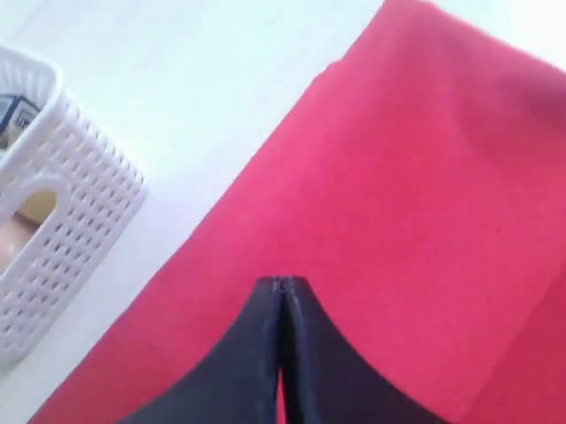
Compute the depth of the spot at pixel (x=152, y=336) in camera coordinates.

Depth: 206 millimeters.

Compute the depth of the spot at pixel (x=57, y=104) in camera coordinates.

Depth: 192 millimeters.

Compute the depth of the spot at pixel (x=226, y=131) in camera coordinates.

Depth: 250 millimeters.

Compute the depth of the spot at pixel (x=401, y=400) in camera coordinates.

Depth: 64 millimeters.

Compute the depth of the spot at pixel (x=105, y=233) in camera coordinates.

Depth: 239 millimeters.

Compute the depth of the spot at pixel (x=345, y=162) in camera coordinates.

Depth: 217 millimeters.

